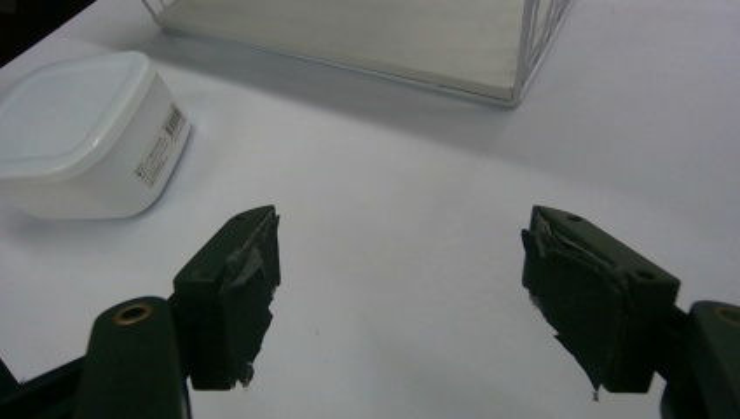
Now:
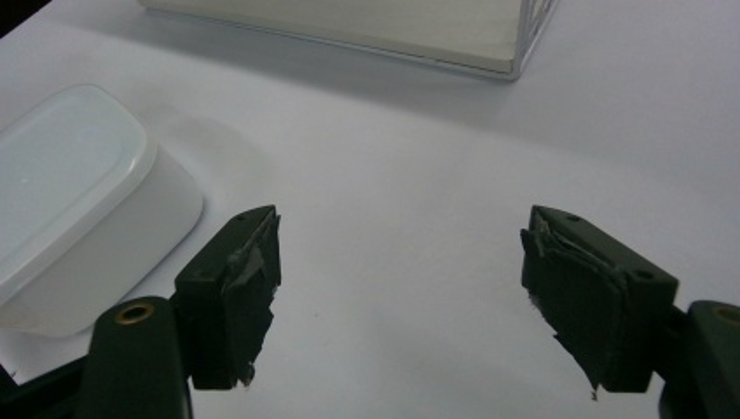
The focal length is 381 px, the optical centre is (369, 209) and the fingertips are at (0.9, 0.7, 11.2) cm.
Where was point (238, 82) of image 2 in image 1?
[248, 101]
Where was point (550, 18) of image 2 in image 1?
[550, 48]
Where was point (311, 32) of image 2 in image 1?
[320, 55]
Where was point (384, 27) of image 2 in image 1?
[390, 52]
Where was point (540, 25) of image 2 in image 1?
[540, 54]
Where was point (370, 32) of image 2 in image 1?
[377, 57]
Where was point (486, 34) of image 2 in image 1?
[487, 61]
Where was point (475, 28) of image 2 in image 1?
[477, 56]
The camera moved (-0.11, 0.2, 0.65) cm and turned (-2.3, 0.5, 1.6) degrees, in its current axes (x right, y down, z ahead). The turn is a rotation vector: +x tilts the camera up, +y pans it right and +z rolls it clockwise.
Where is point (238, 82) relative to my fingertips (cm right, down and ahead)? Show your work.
Match in image 1: (248, 101)
Lens distortion: small
Corrected for the turn = (248, 101) rotated by (2.3, -0.5, -1.6) degrees = (240, 87)
Disparity in y = 87 - 82 = 5 px, too small to triangulate
Depth ≈ 30.6 cm
Right of the camera = (x - centre x) · depth / focal length = (238 - 369) · 30.6 / 381 = -10.5 cm
Down from the camera = (y - centre y) · depth / focal length = (82 - 209) · 30.6 / 381 = -10.2 cm
Offset = (right, down, depth) - fingertips = (-10.5, -10.2, 30.6) - (0.9, 0.7, 11.2) = (-11.4, -10.9, 19.4) cm
Between the fingers? no
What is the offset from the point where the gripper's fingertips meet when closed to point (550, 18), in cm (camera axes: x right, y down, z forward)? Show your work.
Match in image 1: (550, 48)
Lens distortion: small
Corrected for the turn = (550, 48) rotated by (2.3, -0.5, -1.6) degrees = (544, 25)
Disparity in y = 25 - 18 = 7 px, too small to triangulate
Depth ≈ 26.6 cm
Right of the camera ≈ 12.8 cm
Down from the camera ≈ -13.5 cm
Offset = (right, down, depth) - fingertips = (12.8, -13.5, 26.6) - (0.9, 0.7, 11.2) = (11.9, -14.2, 15.4) cm
Between the fingers? no
